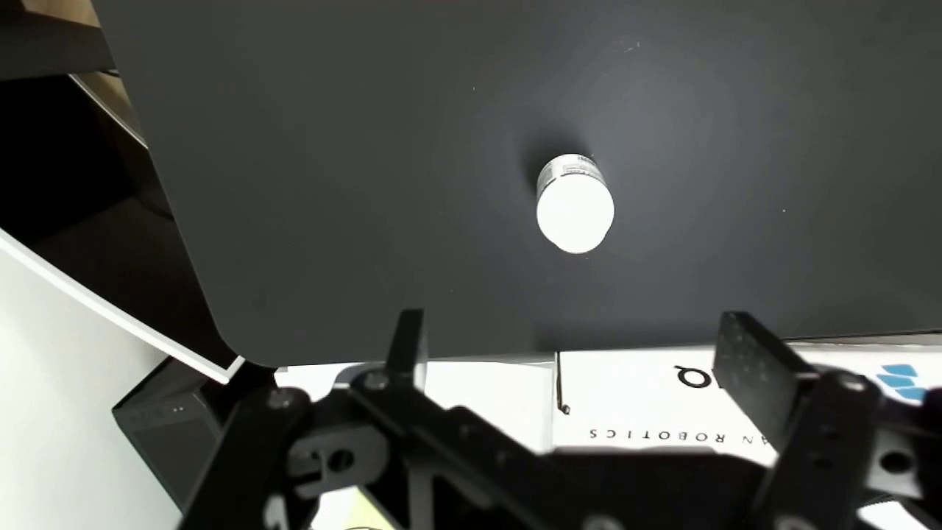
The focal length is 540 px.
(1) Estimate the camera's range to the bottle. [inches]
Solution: I'd say 15.0 in.
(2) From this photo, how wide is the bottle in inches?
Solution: roughly 2.2 in
